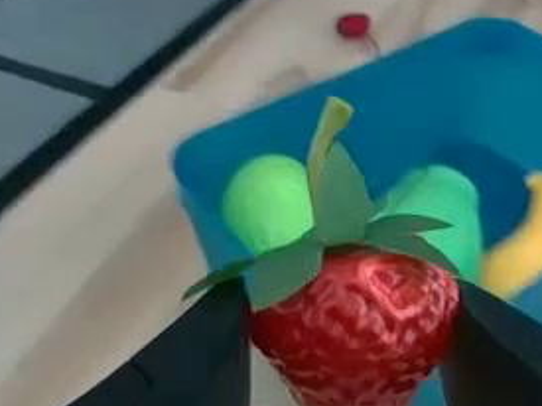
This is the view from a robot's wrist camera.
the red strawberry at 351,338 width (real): 3.0 cm
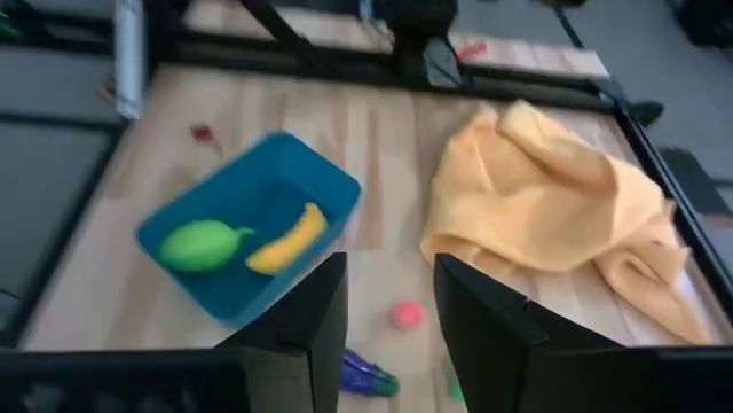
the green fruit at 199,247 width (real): 4.8 cm
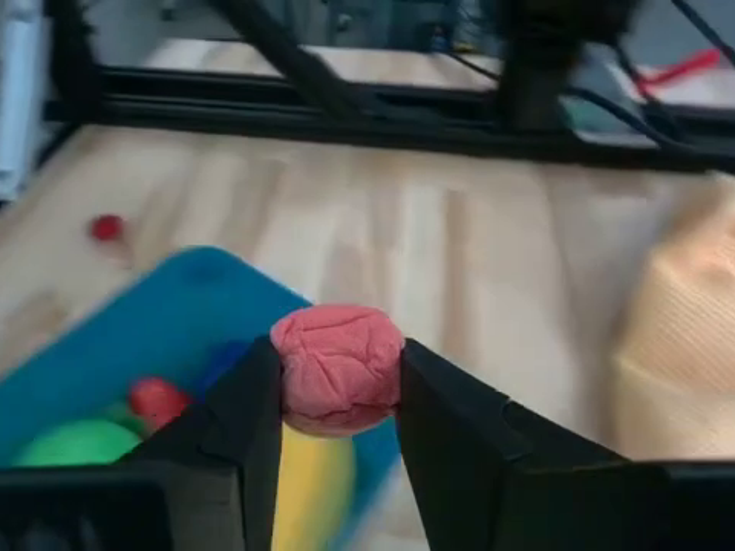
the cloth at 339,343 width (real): 2.2 cm
